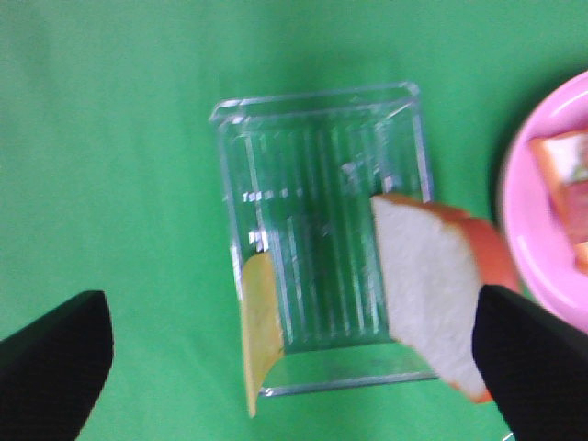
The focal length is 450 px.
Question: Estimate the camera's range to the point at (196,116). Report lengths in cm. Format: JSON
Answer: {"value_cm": 33.3}

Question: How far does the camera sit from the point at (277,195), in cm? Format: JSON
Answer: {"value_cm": 33.7}

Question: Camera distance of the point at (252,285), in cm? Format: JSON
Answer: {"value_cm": 30.3}

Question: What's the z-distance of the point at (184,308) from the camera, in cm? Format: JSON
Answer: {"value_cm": 33.8}

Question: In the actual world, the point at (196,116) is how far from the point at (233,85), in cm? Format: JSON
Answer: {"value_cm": 3.5}

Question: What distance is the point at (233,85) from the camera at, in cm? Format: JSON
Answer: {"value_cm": 33.3}

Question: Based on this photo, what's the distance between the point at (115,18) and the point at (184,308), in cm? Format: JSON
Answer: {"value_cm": 21.6}

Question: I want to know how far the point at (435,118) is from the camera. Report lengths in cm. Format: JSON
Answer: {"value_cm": 34.0}

